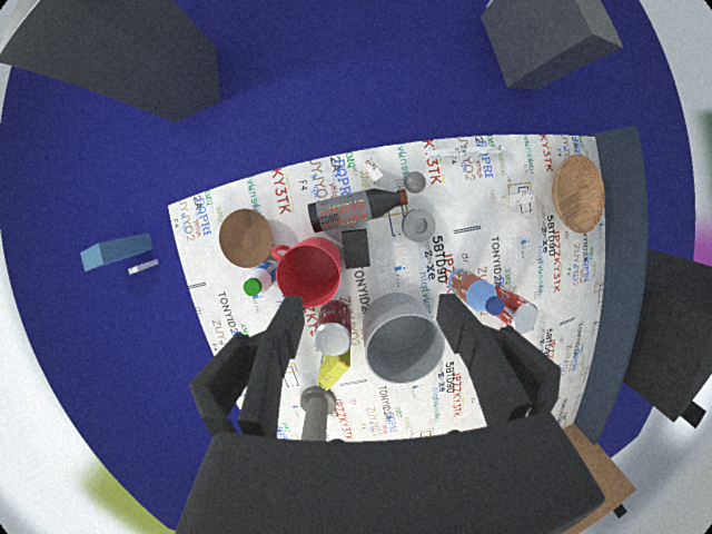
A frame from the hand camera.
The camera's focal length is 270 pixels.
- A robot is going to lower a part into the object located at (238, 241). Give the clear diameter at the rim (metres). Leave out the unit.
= 0.114
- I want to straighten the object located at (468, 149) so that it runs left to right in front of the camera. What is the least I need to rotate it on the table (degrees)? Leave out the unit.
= 11
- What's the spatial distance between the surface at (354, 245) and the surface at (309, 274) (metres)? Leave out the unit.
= 0.112
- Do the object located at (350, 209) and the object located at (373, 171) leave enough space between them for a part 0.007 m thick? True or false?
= True.
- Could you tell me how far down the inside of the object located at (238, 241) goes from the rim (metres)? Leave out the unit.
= 0.028
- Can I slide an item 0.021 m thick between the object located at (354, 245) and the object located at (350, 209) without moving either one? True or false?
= False.
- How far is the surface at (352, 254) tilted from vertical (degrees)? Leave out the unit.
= 90
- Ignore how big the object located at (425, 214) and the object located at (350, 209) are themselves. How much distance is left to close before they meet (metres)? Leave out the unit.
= 0.017
